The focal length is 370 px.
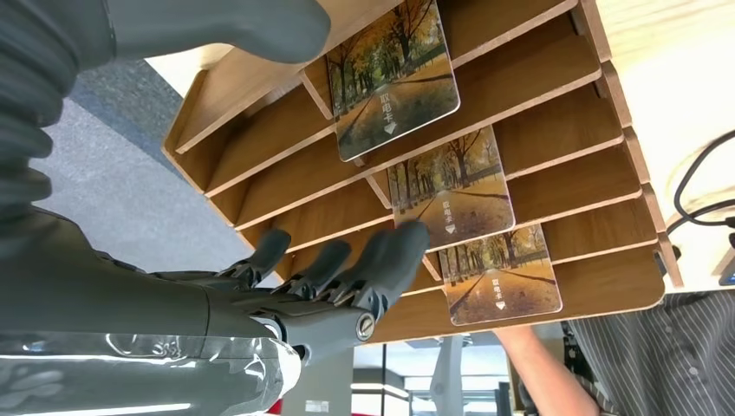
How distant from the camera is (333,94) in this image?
12.9 cm
